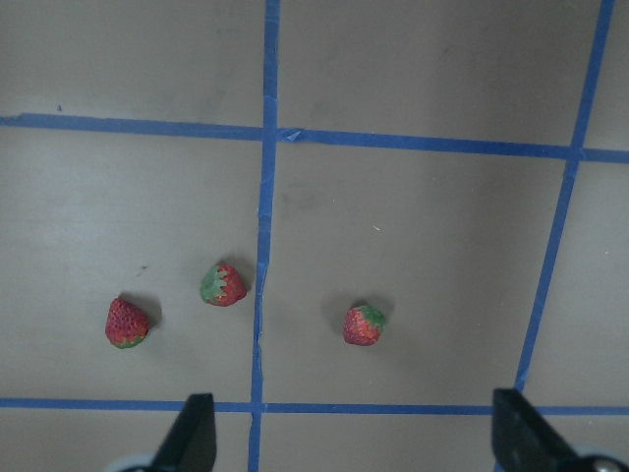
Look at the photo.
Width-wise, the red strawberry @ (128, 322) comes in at 3.1 cm.
